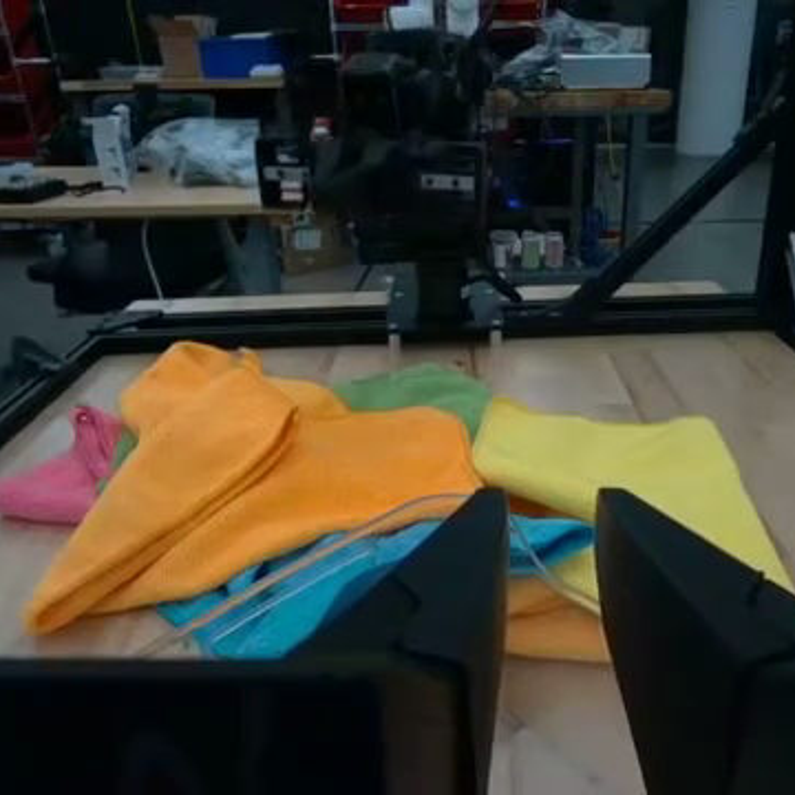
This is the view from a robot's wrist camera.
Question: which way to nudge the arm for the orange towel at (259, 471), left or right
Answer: Going by the photo, left.

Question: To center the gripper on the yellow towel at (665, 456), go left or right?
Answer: Right!

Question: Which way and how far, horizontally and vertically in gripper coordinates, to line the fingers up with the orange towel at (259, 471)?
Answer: Move the gripper 16.4 cm to the left and 14.1 cm down.

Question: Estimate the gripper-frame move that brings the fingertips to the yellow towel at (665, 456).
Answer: In the end effector's own frame, reaching the yellow towel at (665, 456) takes a move of 11.3 cm to the right, 16.2 cm down and 39.1 cm forward.

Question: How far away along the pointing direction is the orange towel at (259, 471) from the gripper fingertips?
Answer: About 31.8 cm, forward only.

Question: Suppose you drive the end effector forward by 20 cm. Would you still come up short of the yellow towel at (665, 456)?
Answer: yes

